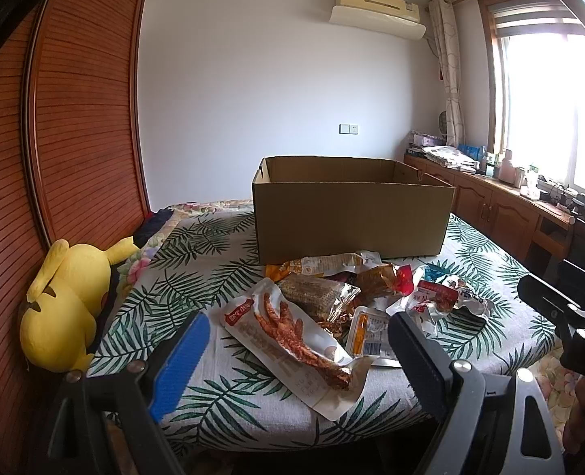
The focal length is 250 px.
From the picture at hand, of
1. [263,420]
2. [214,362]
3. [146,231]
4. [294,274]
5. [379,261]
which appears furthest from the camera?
[146,231]

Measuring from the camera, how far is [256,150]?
2.064 m

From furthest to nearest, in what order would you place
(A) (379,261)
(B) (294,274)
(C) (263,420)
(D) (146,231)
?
(D) (146,231)
(A) (379,261)
(B) (294,274)
(C) (263,420)

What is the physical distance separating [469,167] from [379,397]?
1.903m

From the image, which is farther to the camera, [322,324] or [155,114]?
[155,114]

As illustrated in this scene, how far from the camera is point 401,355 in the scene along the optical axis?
3.61 inches

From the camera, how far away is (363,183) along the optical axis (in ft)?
1.018

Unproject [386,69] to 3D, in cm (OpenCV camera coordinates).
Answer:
(84.7, -156.6, 180.3)

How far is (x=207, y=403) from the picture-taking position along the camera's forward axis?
16.4 cm

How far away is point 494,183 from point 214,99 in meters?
2.211

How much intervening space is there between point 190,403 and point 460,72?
2623 mm

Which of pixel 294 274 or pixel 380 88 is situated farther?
pixel 380 88

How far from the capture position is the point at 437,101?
1936 millimetres

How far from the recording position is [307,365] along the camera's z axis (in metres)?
0.196

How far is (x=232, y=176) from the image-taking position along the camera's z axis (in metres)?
2.142

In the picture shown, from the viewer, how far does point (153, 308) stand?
0.271 metres

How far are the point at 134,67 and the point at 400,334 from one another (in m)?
1.460

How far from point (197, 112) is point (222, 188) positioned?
2.421 ft

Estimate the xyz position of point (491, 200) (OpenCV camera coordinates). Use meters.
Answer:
(1.224, -0.241, 1.166)

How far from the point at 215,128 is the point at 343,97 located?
1.137 m

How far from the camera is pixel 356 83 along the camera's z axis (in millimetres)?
1863

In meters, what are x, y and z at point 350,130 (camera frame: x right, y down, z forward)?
(0.514, -0.968, 2.056)

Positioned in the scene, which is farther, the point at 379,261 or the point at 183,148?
the point at 183,148
